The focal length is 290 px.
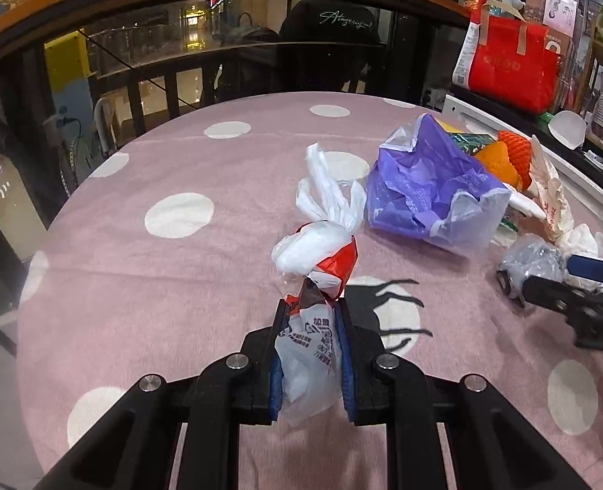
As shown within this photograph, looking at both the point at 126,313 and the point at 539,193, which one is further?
the point at 539,193

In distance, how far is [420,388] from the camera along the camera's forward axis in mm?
64

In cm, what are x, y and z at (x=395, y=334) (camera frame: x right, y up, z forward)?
(6.1, -5.9, 17.6)

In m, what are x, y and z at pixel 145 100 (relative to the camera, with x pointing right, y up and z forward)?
(-0.555, 0.501, 0.810)

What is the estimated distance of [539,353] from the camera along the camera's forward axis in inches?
6.06

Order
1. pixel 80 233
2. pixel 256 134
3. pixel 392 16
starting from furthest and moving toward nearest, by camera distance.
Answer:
pixel 392 16 → pixel 256 134 → pixel 80 233

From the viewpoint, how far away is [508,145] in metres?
0.284

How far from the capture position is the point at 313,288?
0.367 ft

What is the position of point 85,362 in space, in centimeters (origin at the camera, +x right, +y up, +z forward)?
(-15.0, -8.2, 14.4)

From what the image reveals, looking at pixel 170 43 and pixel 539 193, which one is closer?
pixel 539 193

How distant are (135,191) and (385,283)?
27.5 cm

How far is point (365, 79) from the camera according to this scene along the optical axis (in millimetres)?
1261

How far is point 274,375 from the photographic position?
0.251 feet

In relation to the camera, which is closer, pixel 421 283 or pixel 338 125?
pixel 421 283

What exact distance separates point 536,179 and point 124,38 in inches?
46.48

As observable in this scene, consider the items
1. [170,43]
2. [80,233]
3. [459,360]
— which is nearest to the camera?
[459,360]

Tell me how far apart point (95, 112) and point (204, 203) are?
56.1cm

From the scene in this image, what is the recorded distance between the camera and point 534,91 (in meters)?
0.463

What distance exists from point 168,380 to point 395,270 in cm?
17.9

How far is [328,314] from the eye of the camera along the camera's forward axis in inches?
4.09

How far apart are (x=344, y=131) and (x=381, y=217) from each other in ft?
0.747

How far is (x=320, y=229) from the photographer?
119 millimetres

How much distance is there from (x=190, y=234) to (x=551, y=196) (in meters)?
0.363
